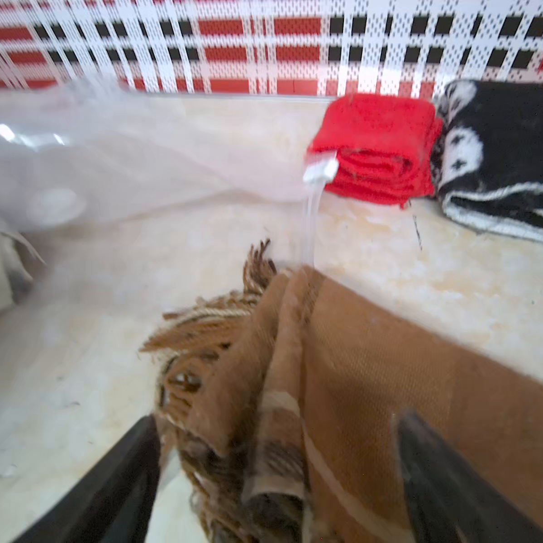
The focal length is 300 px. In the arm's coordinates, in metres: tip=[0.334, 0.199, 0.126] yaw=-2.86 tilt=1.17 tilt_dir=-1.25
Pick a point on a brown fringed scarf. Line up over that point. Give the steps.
Brown fringed scarf: at (294, 372)
Going straight down, the gripper lands at: (281, 462)
Offset right in the image ≈ 0.006 m
Offset up in the image ≈ 0.039 m
Image right, in the arm's axes = (cos(yaw), sin(yaw)) = (cos(-2.86), sin(-2.86)) = (-0.961, -0.278)
Image up, in the arm's axes = (-sin(yaw), cos(yaw)) = (0.278, -0.961)
Move = offset right × image right + offset up × image up = 0.006 × (-0.961, -0.278) + 0.039 × (0.278, -0.961) = (0.005, -0.039) m
Goal = tip + move = (0.334, 0.199) + (0.005, -0.039) = (0.339, 0.160) m
Length of the move = √(0.005² + (-0.039)²) = 0.039 m
Lined up before moving (within 0.02 m)? 0.039 ≥ 0.02, so no
